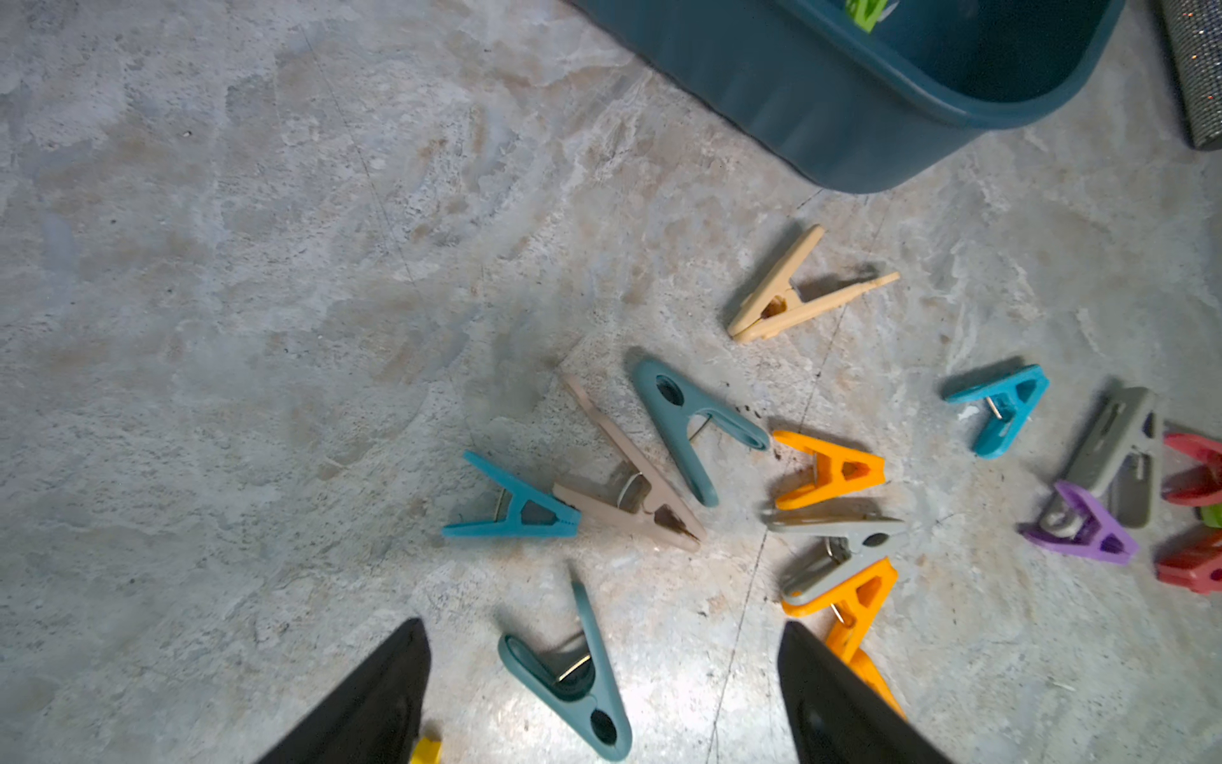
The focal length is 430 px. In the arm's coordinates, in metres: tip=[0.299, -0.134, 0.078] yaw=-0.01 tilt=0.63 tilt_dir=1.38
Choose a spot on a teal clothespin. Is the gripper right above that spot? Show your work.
Teal clothespin: at (569, 687)
Where the gripper would land: (580, 557)
Offset right in the picture ~ -0.005 m
Offset up in the picture ~ -0.040 m
Picture right, in the arm's axes = (cos(yaw), sin(yaw)) = (cos(-0.01), sin(-0.01)) = (1.000, -0.010)
Picture up, in the arm's axes = (-sin(yaw), cos(yaw)) = (0.010, 1.000)
Move = offset right * picture right + offset up * picture up = -0.005 * (1.000, -0.010) + (-0.040) * (0.010, 1.000) = (-0.005, -0.040) m
Goal = tip + move = (0.299, -0.134) + (-0.005, -0.040) = (0.294, -0.174) m
Length of the move = sqrt((-0.005)**2 + (-0.040)**2) = 0.040 m
Lined up (within 0.02 m)? 0.040 >= 0.02, so no
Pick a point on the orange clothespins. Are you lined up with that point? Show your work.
Orange clothespins: at (864, 595)
Where the gripper would land: (580, 557)
Offset right in the picture ~ 0.113 m
Offset up in the picture ~ -0.017 m
Picture right, in the arm's axes = (cos(yaw), sin(yaw)) = (cos(-0.01), sin(-0.01)) = (1.000, -0.010)
Picture up, in the arm's axes = (-sin(yaw), cos(yaw)) = (0.010, 1.000)
Move = offset right * picture right + offset up * picture up = 0.113 * (1.000, -0.010) + (-0.017) * (0.010, 1.000) = (0.113, -0.018) m
Goal = tip + move = (0.299, -0.134) + (0.113, -0.018) = (0.412, -0.152) m
Length of the move = sqrt(0.113**2 + (-0.018)**2) = 0.114 m
Lined up (within 0.02 m)? 0.114 >= 0.02, so no
